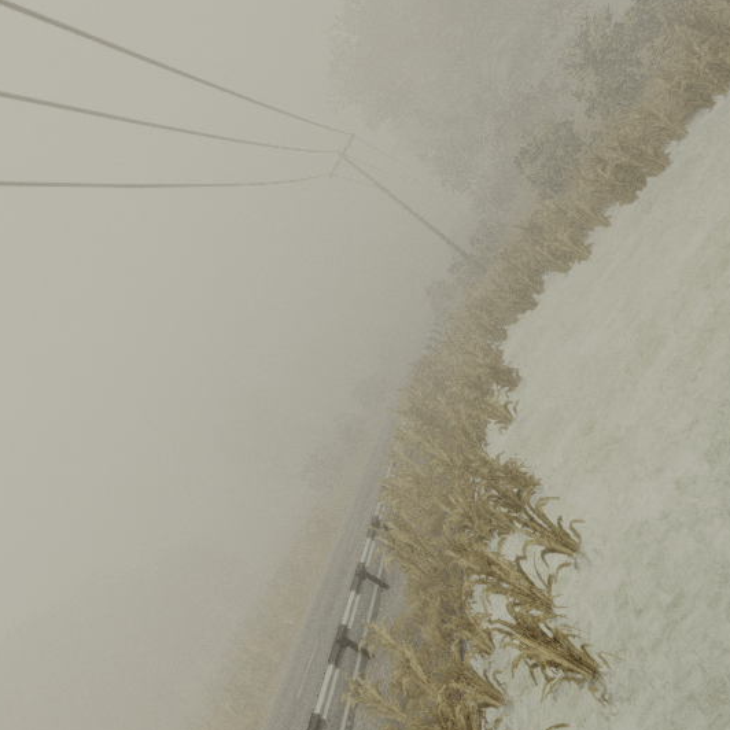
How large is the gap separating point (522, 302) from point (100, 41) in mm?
13083

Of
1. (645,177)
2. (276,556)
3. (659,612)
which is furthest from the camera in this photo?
(276,556)

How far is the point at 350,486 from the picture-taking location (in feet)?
98.4

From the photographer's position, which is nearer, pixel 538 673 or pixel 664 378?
pixel 538 673

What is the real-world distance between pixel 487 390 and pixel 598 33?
14256 millimetres

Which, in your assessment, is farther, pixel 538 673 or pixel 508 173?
pixel 508 173

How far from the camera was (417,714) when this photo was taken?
6.29 metres

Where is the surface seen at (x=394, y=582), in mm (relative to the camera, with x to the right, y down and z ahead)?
(771, 5778, 11340)

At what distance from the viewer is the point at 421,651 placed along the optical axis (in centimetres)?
758

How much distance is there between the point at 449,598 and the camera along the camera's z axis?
833cm

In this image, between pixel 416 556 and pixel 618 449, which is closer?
pixel 618 449

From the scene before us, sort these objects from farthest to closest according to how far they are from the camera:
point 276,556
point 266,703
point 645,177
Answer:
point 276,556
point 266,703
point 645,177

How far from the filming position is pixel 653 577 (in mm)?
5497

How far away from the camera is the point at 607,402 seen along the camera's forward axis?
29.2 ft

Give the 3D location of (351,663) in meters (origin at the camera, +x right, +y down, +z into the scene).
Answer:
(-0.32, 7.17, 10.15)

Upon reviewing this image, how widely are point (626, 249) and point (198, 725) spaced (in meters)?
31.8

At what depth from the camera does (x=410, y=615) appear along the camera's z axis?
866 centimetres

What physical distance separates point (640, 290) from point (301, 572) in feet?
75.5
